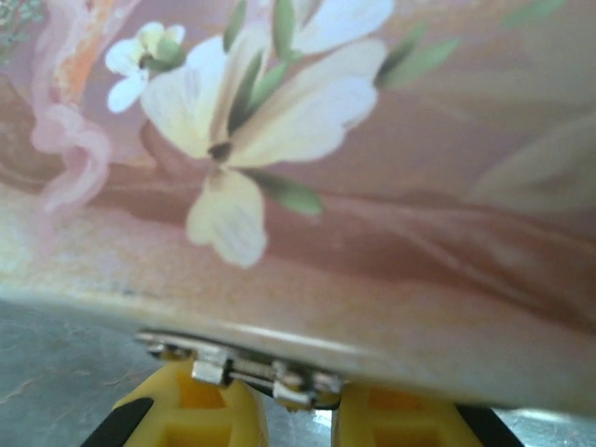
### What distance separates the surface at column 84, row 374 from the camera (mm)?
Depth: 227 millimeters.

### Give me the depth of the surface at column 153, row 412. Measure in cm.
Roughly 6.0 centimeters.

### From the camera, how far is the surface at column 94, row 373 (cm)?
About 22.3 centimeters from the camera.

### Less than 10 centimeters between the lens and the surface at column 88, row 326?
No.

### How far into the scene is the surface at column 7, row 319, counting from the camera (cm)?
Maybe 25.3 centimeters.

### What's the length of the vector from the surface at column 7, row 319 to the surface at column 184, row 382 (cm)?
26.4 centimeters

